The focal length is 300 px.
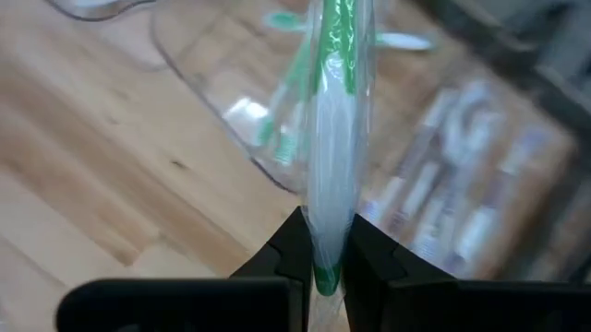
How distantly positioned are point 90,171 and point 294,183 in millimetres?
192

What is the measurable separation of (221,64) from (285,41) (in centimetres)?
7.1

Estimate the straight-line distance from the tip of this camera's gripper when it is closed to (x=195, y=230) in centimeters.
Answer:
20.8

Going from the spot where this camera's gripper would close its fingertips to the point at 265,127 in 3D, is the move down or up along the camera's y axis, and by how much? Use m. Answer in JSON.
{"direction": "up", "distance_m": 0.058}

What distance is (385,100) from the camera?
0.317 meters

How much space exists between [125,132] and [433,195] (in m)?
0.305

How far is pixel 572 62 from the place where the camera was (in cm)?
31.0

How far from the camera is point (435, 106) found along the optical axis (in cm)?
31.3

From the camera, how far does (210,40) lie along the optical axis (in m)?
0.304

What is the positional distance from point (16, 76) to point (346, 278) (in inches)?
14.13

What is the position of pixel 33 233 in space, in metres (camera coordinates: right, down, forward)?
(-0.236, 0.060, 0.268)

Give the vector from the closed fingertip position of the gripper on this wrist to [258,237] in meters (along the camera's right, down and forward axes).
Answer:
(-0.047, 0.049, 0.180)

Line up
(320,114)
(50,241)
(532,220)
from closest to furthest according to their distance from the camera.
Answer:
(320,114) → (50,241) → (532,220)

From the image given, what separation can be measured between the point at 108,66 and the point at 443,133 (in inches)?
13.35

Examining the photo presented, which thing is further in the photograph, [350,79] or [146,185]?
[146,185]

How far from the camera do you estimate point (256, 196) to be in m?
0.293

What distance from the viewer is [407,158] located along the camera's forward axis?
1.003 ft

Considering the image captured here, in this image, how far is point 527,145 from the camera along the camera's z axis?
0.324 meters

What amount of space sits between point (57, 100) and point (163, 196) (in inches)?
5.35

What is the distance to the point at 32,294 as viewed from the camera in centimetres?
26.2

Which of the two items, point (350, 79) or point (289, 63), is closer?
point (350, 79)

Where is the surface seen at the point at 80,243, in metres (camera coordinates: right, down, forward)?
(-0.196, 0.070, 0.271)

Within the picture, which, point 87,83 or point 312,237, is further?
point 87,83

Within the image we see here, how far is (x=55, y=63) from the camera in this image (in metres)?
0.286

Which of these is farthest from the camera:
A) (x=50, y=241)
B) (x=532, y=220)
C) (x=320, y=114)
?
(x=532, y=220)

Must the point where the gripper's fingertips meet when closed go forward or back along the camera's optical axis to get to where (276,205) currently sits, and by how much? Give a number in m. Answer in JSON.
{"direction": "forward", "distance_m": 0.185}

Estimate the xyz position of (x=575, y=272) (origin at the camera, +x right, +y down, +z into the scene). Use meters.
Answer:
(0.290, 0.109, 0.309)
